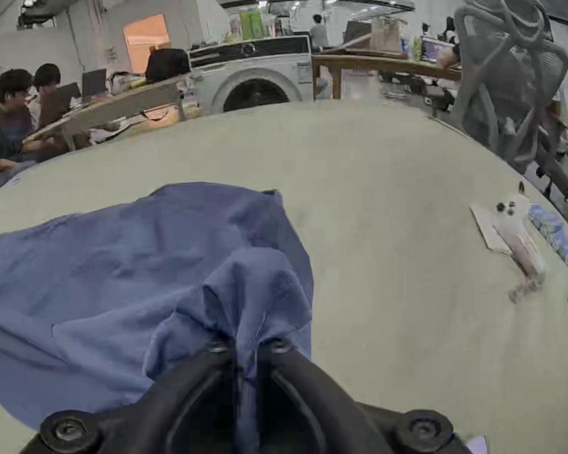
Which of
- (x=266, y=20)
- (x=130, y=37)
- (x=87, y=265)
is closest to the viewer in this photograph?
(x=87, y=265)

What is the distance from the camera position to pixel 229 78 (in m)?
0.993

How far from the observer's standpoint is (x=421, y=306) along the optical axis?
0.625 feet

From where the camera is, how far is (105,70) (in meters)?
1.062

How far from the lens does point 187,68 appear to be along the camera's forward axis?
933mm

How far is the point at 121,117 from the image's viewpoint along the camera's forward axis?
97.7cm

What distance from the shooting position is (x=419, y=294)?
201 mm

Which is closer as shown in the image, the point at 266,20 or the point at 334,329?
the point at 334,329

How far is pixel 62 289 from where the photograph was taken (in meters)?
0.191

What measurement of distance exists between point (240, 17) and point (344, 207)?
1123 millimetres

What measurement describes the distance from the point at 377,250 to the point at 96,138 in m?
1.929

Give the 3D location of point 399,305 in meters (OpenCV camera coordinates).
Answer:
(0.104, 0.068, 0.195)

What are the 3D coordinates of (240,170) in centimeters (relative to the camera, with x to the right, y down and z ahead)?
(-7.4, -10.0, 40.9)

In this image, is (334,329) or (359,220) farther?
(359,220)

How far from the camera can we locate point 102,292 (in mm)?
187

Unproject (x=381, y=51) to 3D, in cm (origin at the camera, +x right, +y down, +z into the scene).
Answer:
(52.8, -87.0, 95.6)

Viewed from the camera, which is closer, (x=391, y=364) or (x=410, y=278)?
(x=391, y=364)

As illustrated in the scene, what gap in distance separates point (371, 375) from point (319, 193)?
9.44 inches

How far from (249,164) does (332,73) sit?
0.968 m

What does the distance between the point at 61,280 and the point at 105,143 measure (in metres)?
0.836

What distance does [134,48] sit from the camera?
13.072 ft

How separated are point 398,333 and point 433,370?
0.045 metres

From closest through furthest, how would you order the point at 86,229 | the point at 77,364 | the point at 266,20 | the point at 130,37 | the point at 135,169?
the point at 77,364, the point at 86,229, the point at 135,169, the point at 266,20, the point at 130,37
